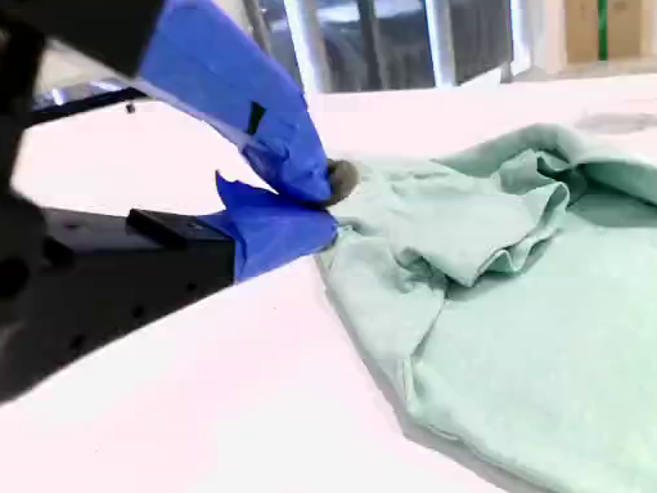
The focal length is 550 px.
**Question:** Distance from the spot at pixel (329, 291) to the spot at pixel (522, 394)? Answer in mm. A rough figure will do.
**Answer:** A straight line from the spot at pixel (522, 394) to the spot at pixel (329, 291) would be 114 millimetres long.

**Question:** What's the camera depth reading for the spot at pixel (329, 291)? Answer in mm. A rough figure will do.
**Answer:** The spot at pixel (329, 291) has a depth from the camera of 263 millimetres.

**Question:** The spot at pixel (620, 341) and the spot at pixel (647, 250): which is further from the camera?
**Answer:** Of the spot at pixel (620, 341) and the spot at pixel (647, 250), the one with the larger depth is the spot at pixel (647, 250).

